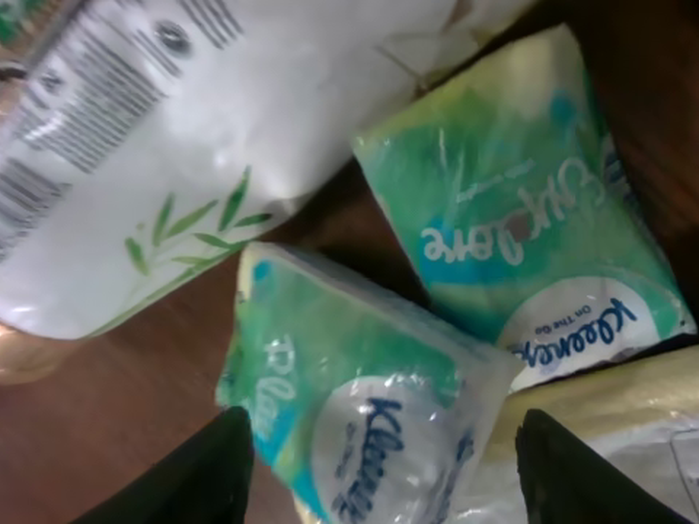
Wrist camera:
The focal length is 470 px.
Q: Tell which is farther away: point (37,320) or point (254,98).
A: Point (37,320)
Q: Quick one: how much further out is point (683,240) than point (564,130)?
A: Around 2.4 centimeters
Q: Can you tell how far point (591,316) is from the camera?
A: Around 10.1 centimeters
